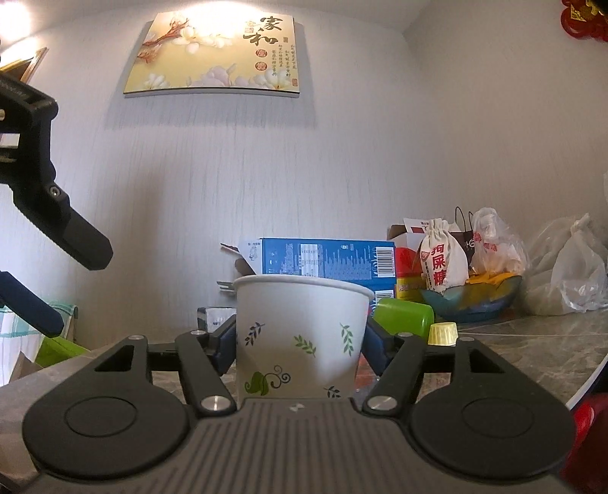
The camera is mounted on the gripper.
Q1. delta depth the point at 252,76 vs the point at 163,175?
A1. About 5.0 inches

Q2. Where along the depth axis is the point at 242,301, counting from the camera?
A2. About 4.5 inches

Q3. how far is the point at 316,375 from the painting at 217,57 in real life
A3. About 47.7 inches

